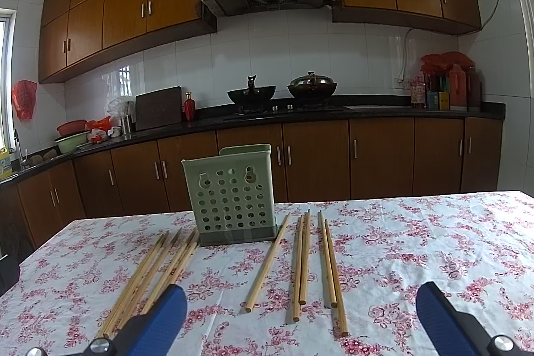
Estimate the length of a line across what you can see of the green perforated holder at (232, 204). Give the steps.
Physical span ≈ 12.7 cm
Opposite edges: (190, 200), (273, 191)
Apparent span = sqrt((273 - 190)^2 + (200 - 191)^2) = 83 px
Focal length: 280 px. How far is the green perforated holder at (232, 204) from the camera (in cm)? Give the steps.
Distance = focal length * physical span / apparent span = 280 * 12.7 / 83 = 42.8 cm
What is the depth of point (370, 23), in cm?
171.8
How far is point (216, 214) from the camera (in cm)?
40.7
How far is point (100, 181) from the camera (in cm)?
149.1
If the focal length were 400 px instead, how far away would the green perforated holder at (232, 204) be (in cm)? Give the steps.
Distance = focal length * physical span / apparent span = 400 * 12.7 / 83 = 61.2 cm
